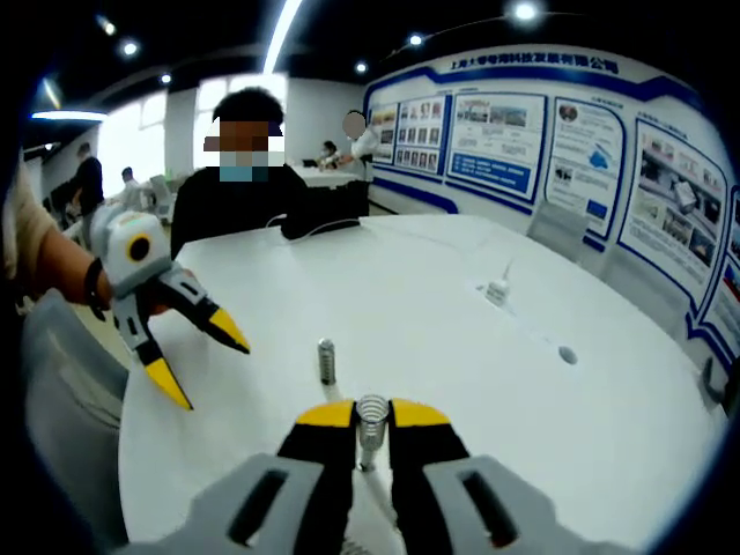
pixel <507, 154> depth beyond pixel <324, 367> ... 155.2 centimetres.
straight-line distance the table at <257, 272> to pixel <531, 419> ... 48.5 centimetres.
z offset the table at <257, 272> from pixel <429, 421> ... 34.3 centimetres.
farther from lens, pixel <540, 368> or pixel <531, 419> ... Pixel <540, 368>.
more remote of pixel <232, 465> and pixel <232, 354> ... Pixel <232, 354>.
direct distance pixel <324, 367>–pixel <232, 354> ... 12.6 centimetres.
